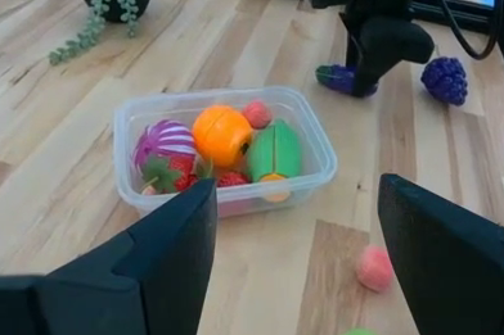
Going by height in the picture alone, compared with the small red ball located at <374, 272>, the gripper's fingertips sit higher.
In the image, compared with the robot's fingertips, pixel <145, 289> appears lower.
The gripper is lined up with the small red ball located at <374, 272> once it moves 75mm to the right and 152mm down.
